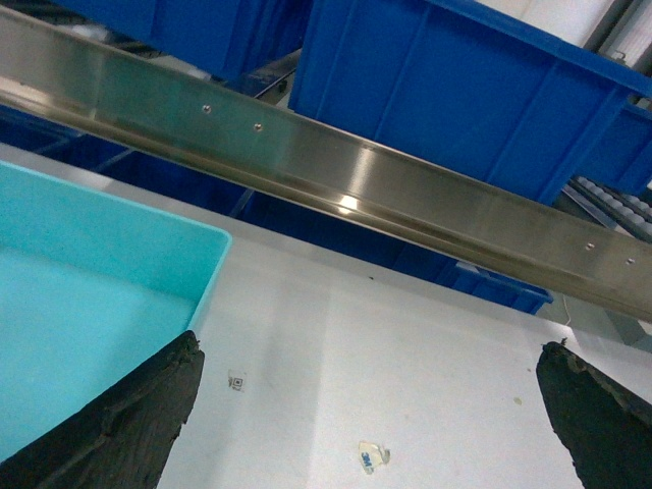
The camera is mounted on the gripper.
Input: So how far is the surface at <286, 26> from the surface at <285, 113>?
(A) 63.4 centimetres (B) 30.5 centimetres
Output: B
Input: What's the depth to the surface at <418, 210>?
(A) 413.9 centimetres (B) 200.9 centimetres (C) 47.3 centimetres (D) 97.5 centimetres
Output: C
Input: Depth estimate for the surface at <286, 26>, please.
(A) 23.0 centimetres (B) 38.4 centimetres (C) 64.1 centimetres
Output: C
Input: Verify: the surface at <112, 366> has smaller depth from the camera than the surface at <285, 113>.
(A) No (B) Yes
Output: B
